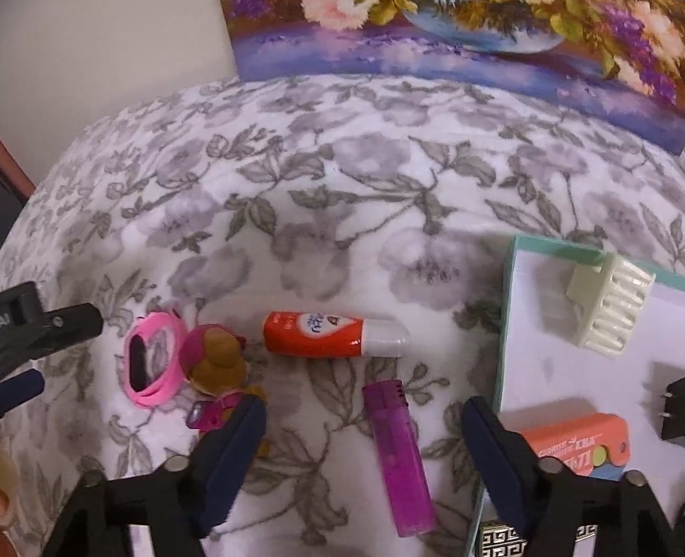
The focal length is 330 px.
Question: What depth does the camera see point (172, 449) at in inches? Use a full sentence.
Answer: Point (172, 449) appears at a camera distance of 6.3 inches.

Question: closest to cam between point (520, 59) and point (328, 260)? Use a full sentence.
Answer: Of point (520, 59) and point (328, 260), the one in front from the camera's view is point (328, 260).

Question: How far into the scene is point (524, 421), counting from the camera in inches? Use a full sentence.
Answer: The z-distance from the camera to point (524, 421) is 5.3 inches.

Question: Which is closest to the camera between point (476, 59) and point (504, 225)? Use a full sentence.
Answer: Of point (476, 59) and point (504, 225), the lower depth value goes to point (504, 225).

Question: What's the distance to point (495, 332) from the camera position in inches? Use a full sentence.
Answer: The range from the camera to point (495, 332) is 6.5 inches.

